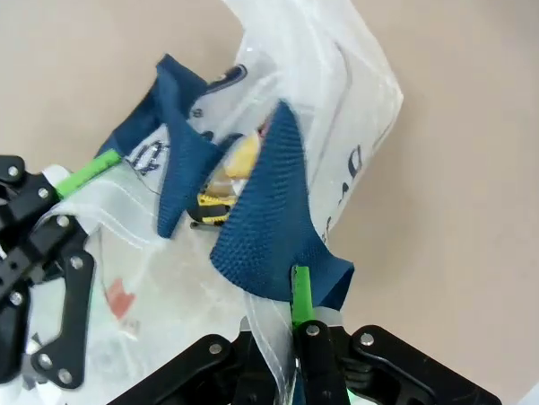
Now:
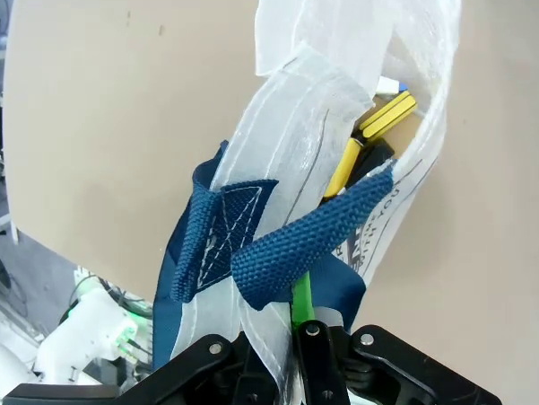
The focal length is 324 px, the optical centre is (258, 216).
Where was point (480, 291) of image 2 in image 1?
[433, 273]
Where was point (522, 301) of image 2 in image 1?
[477, 288]
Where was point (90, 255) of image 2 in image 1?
hidden
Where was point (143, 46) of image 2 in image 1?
[123, 7]
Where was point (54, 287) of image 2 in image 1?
hidden
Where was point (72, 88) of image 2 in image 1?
[50, 45]
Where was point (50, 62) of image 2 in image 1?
[34, 19]
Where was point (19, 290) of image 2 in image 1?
out of view
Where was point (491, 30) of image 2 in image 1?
[457, 16]
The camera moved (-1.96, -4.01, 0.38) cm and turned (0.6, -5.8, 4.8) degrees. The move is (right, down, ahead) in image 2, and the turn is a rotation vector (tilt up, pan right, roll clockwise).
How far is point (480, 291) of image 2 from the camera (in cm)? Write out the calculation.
Match in image 1: (433, 273)
Lens distortion: too large to triangulate
Depth by eye ≈ 33.9 cm
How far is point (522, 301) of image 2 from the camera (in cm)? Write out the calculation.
Match in image 1: (477, 288)
Lens distortion: too large to triangulate
Depth by eye ≈ 32.3 cm
